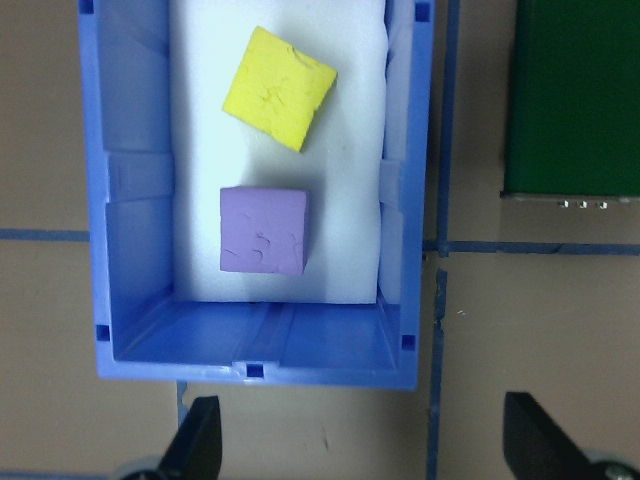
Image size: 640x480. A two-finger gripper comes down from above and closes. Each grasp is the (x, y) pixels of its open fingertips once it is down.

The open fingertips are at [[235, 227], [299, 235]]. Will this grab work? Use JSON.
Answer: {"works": false, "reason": "too_narrow"}

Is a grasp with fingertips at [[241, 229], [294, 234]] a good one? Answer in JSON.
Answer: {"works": false, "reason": "too_narrow"}

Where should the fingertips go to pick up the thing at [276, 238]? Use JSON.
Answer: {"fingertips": [[215, 224], [321, 228]]}

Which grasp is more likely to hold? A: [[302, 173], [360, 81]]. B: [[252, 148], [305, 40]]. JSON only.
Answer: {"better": "B", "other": "slips"}

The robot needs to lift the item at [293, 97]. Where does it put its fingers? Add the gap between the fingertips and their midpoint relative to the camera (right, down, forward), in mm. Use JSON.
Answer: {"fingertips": [[232, 70], [333, 124]], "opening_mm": 83, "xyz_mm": [-30, -106, 341]}

